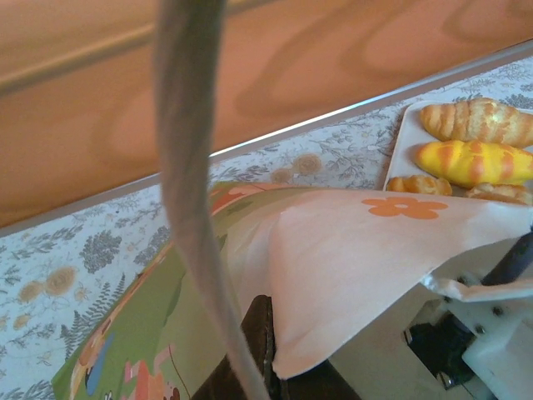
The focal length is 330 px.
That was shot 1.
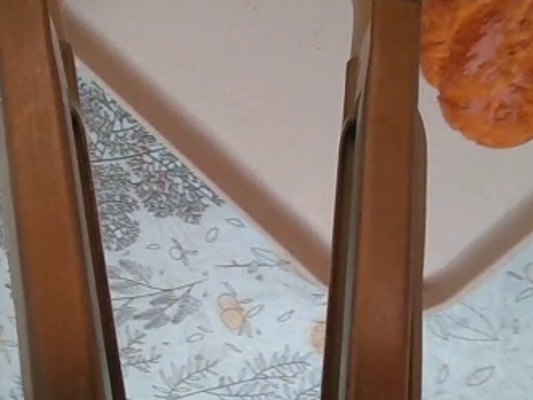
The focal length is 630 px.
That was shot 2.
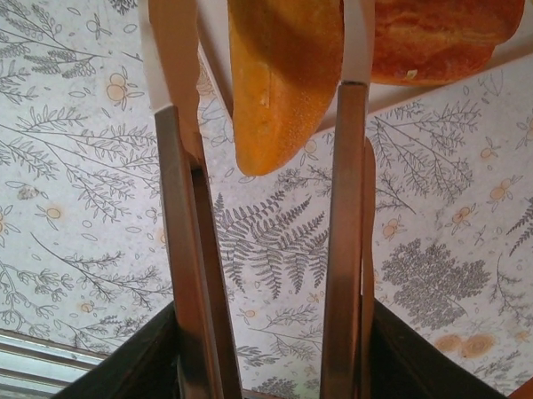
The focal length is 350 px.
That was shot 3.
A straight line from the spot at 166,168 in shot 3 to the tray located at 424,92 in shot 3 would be 8 inches long.
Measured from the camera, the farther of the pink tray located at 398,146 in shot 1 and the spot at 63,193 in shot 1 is the spot at 63,193 in shot 1.
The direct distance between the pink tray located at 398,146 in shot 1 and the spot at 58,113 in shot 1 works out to 18 inches.
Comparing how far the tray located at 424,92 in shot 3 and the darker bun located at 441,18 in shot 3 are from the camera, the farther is the tray.
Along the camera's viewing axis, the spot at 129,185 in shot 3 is 9 inches out.
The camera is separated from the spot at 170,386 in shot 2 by 11 inches.
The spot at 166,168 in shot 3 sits 3 inches from the camera.
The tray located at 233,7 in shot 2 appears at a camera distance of 9 inches.
